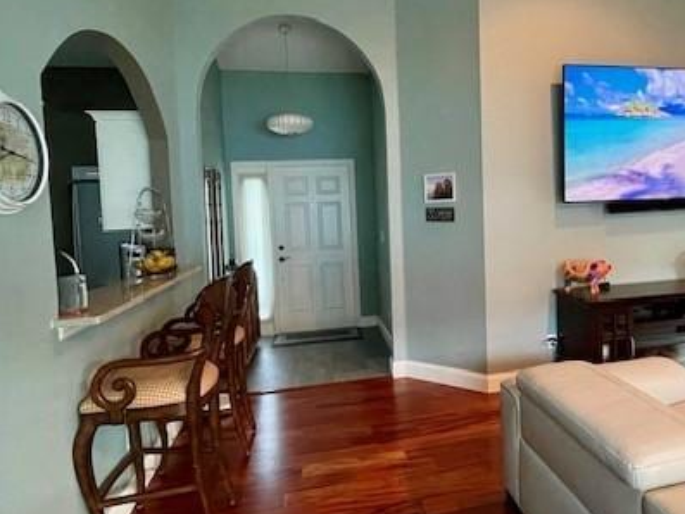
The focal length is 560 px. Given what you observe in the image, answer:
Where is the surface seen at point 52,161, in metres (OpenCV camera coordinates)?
(-2.52, -0.86, 5.32)

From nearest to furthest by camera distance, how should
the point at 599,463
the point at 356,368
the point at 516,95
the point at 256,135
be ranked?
1. the point at 599,463
2. the point at 516,95
3. the point at 356,368
4. the point at 256,135

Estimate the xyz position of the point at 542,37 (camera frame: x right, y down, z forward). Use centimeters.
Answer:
(147, -161, 392)

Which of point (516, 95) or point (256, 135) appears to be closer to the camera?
point (516, 95)

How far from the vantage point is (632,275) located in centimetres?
418

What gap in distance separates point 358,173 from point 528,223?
126 inches

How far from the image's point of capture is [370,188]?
689cm

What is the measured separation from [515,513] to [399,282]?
2224 millimetres

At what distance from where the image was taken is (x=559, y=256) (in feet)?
13.4

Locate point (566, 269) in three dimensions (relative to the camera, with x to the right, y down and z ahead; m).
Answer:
(1.67, 0.10, 4.03)

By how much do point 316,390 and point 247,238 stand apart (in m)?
2.94

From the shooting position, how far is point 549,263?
4084 mm

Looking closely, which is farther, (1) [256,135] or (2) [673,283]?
(1) [256,135]

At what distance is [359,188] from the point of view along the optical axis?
6.91 metres

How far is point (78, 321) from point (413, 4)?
10.6 ft

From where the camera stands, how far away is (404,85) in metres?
4.30

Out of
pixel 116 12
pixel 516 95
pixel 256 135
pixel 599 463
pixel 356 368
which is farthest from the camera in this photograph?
pixel 256 135

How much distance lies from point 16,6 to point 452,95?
2750 mm

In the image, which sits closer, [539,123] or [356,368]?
[539,123]

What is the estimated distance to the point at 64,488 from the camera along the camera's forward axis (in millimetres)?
2344

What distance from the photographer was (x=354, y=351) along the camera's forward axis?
5.65 meters

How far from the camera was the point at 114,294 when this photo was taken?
9.26 ft

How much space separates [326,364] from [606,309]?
2537mm
